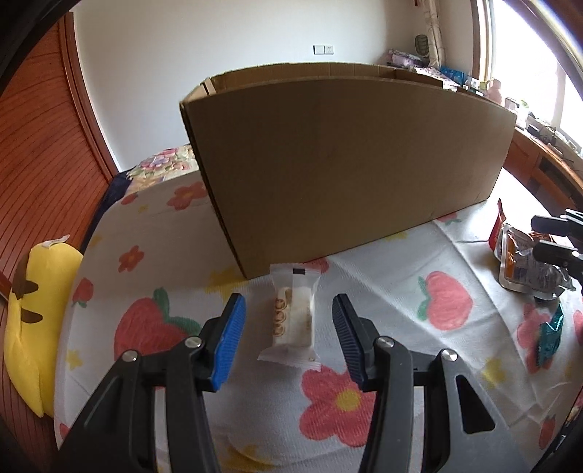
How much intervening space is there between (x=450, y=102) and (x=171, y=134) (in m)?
1.955

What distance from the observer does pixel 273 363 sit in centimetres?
11.5

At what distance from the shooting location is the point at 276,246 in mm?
139

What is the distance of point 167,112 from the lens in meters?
1.371

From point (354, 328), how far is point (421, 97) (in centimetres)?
12.0

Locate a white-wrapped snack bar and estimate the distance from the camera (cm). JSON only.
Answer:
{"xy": [293, 317], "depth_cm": 12.1}

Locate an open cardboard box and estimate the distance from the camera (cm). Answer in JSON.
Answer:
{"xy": [342, 153], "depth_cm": 10.2}

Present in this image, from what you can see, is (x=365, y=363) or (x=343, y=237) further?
(x=343, y=237)

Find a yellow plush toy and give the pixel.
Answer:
[32,328]

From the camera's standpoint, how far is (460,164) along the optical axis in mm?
133

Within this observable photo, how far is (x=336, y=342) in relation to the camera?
0.121m

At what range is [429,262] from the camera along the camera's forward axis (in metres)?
0.152

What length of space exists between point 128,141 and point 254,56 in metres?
1.234

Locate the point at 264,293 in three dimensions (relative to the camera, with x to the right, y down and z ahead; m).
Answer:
(-0.017, 0.035, 0.149)

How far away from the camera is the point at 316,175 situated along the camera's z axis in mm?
108

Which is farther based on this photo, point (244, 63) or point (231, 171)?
point (244, 63)

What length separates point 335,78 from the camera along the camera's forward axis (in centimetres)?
7.2

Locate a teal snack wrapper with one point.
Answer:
(550, 335)

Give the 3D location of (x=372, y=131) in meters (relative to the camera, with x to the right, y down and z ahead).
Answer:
(0.041, -0.055, 0.096)

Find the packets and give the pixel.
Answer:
(524, 262)

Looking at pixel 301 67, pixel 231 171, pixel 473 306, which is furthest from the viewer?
pixel 301 67

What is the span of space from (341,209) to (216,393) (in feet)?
0.437
